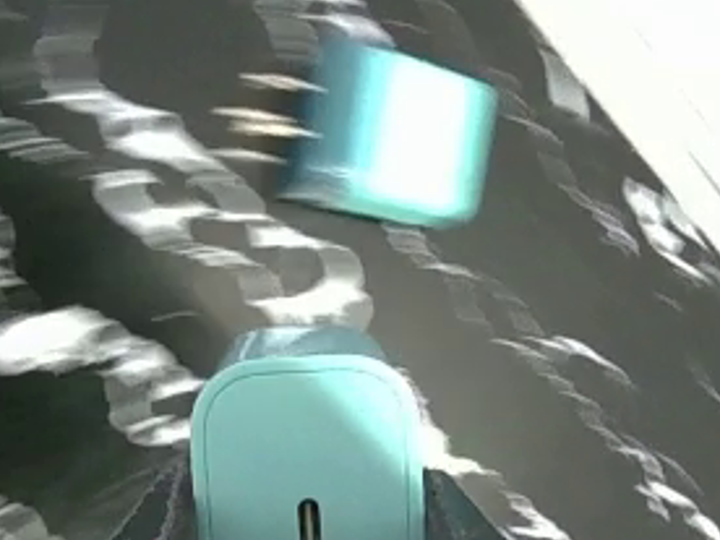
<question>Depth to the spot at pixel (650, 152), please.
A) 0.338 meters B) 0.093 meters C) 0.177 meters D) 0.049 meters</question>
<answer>A)</answer>
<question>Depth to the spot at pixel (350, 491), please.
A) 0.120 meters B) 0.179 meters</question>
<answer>A)</answer>
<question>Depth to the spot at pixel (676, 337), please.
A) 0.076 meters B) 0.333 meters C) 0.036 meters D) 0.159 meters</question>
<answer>B)</answer>
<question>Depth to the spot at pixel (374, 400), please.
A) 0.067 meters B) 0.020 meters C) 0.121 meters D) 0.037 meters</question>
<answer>C)</answer>
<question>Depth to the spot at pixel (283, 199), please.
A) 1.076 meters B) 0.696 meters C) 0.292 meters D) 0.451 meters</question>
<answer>C)</answer>
